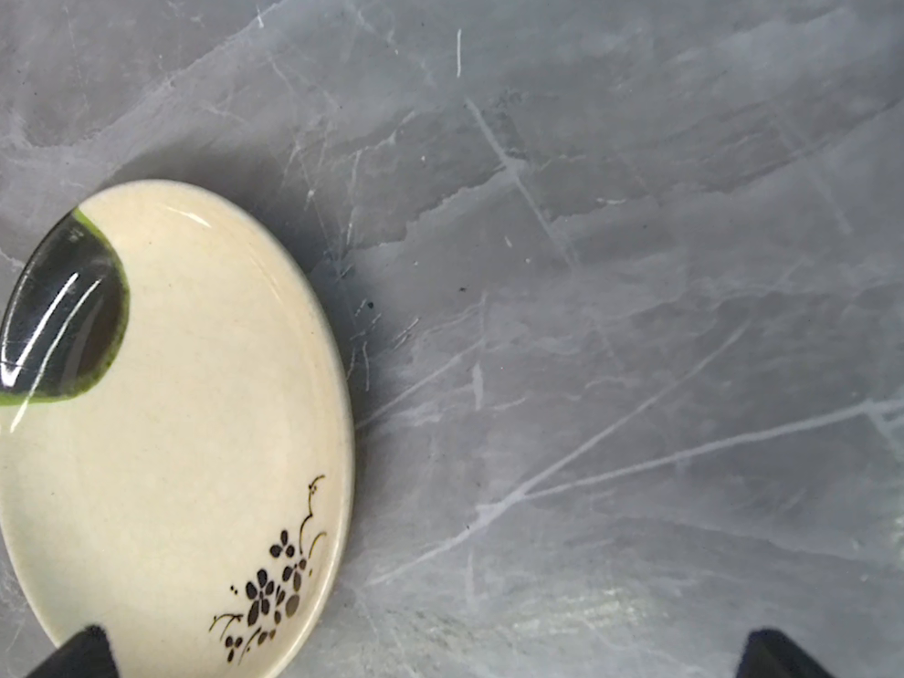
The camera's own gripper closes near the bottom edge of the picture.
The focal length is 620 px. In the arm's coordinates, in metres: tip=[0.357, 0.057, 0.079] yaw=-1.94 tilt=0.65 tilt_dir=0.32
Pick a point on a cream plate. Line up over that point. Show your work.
Cream plate: at (167, 394)
Where the gripper would land: (545, 530)
Error right in the image ≈ -0.126 m
Error up in the image ≈ 0.026 m
Image right, in the arm's axes = (cos(yaw), sin(yaw)) = (cos(-1.94), sin(-1.94)) = (-0.361, -0.933)
Image up, in the arm's axes = (-sin(yaw), cos(yaw)) = (0.933, -0.361)
Move = error right × image right + error up × image up = -0.126 × (-0.361, -0.933) + 0.026 × (0.933, -0.361) = (0.070, 0.108) m
Goal = tip + move = (0.357, 0.057) + (0.070, 0.108) = (0.427, 0.165) m
Distance to move = √(0.070² + 0.108²) = 0.129 m
Already lined up (within 0.02 m)? 0.129 ≥ 0.02, so no
